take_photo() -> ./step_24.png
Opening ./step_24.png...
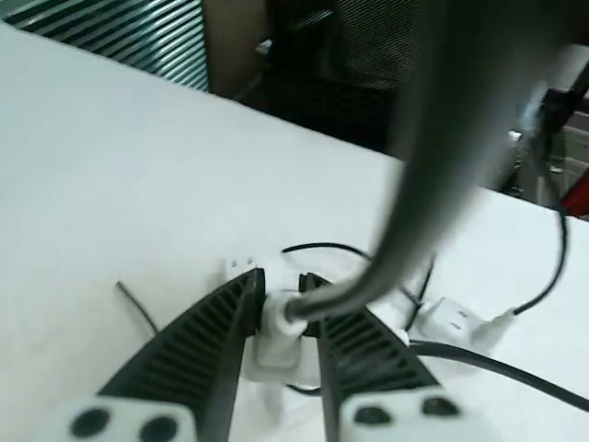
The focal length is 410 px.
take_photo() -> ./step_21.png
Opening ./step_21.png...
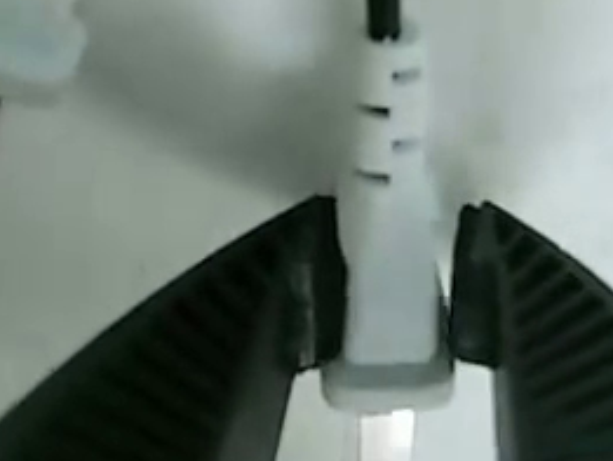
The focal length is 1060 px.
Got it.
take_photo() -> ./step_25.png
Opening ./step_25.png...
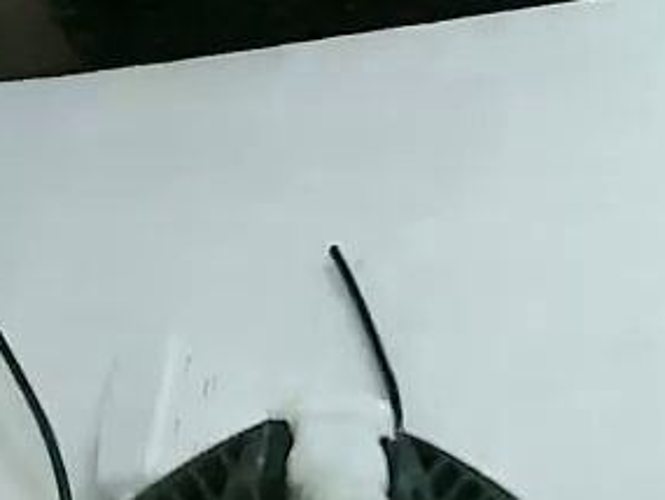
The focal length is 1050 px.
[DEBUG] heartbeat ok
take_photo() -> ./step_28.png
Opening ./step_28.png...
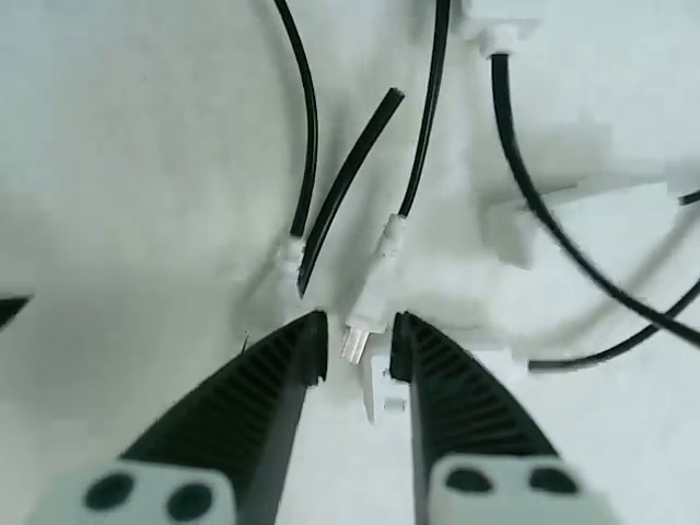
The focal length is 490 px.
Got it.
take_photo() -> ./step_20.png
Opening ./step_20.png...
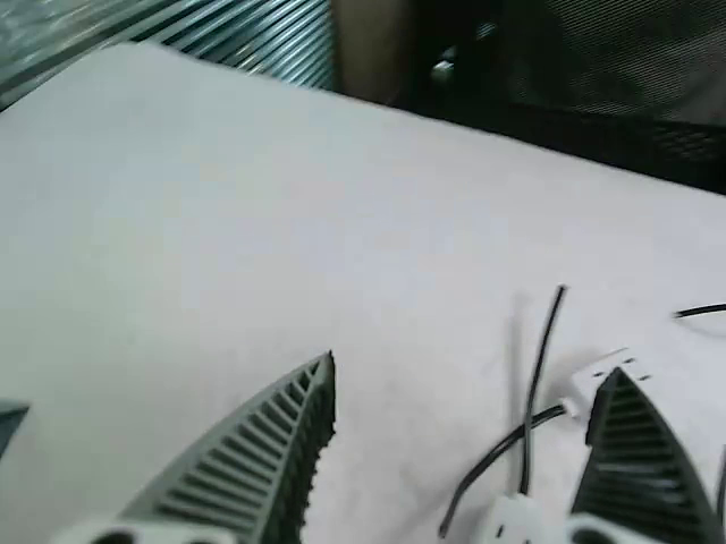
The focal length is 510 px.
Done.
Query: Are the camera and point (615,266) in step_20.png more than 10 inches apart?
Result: Yes.
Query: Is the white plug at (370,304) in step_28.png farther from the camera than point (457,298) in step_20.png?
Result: No.
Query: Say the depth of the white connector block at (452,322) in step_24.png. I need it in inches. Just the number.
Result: 11.5
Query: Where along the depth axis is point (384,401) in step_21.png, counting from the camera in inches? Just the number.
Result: 4.8
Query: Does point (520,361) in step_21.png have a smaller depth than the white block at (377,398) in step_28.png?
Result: Yes.
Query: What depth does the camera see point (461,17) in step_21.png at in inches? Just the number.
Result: 4.1
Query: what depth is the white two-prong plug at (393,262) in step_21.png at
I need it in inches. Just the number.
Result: 4.6
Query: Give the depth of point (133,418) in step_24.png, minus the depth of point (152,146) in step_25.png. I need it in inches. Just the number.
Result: -14.2
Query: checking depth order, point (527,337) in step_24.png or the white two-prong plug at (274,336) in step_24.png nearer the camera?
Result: white two-prong plug at (274,336) in step_24.png
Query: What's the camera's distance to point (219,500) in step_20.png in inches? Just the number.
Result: 3.3
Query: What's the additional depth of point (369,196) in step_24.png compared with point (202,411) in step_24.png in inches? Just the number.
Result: 12.3
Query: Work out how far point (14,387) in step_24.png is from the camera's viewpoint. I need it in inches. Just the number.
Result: 10.0
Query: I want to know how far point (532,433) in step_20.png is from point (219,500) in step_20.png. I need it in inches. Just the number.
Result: 9.3
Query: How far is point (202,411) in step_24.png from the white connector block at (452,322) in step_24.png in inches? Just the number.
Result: 9.8
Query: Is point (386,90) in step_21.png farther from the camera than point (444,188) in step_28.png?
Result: No.
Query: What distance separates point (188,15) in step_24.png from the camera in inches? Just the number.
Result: 43.6
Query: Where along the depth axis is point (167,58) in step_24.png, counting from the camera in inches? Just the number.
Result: 42.4
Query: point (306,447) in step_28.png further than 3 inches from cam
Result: Yes.
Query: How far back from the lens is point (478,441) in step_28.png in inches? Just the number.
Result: 3.4
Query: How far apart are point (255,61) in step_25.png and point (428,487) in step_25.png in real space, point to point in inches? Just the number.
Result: 14.2
